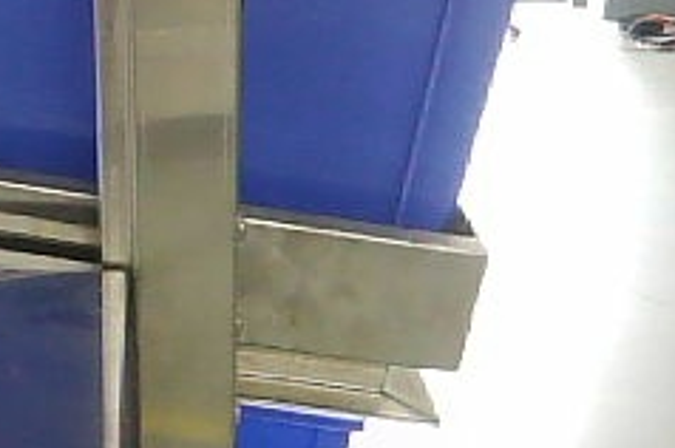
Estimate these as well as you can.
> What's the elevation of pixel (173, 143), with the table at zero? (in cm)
It's 6.5 centimetres up.
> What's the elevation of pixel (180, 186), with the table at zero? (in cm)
Its height is 4.5 centimetres.
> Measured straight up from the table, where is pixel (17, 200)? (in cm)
Its height is 2.5 centimetres.
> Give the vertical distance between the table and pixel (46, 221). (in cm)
Its height is 1.6 centimetres.
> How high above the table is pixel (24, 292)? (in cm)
It's 0.0 centimetres up.
